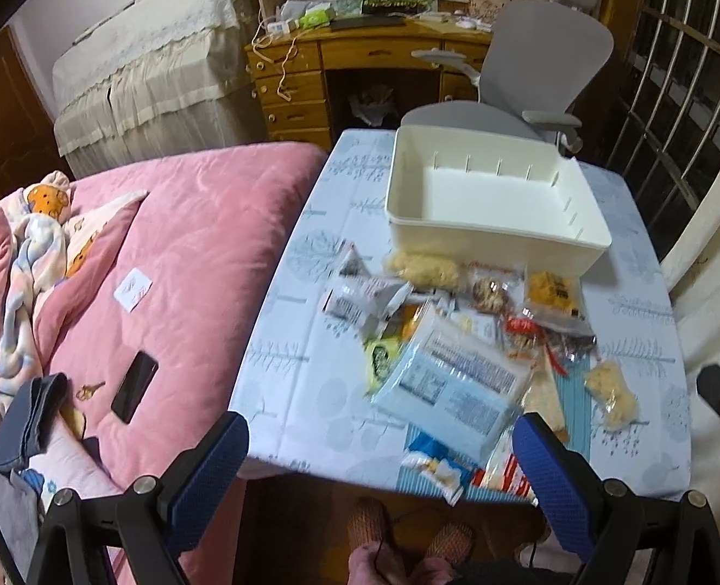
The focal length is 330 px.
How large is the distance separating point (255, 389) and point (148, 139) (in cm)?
172.1

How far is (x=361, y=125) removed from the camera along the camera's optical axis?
1667 millimetres

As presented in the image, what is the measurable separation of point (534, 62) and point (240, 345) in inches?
46.38

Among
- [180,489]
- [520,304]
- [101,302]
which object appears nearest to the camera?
[180,489]

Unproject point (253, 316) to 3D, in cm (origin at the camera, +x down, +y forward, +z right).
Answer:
(4.9, 68.5, -22.5)

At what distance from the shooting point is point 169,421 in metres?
0.540

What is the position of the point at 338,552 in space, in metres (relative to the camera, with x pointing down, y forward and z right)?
(0.756, 0.770, -0.075)

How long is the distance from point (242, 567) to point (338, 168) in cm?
115.3

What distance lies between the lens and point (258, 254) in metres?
0.738

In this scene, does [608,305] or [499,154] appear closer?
[608,305]

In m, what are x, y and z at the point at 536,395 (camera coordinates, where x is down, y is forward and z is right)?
(0.119, 0.348, 0.210)

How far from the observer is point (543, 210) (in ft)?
1.772

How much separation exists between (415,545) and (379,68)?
5.492 feet

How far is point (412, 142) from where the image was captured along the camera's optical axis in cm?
56.7

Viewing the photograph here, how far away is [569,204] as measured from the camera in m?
0.497

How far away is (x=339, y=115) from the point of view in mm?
1502

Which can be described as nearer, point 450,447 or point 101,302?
point 450,447

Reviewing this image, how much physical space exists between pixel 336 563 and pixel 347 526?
0.130 metres

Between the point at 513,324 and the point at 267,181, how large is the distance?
2.350 feet

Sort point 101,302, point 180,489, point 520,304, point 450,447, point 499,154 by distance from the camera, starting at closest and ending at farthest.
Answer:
point 180,489
point 450,447
point 520,304
point 499,154
point 101,302

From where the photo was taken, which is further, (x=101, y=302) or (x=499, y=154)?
(x=101, y=302)

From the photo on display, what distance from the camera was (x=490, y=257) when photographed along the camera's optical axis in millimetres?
434

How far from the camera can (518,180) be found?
1.907 ft
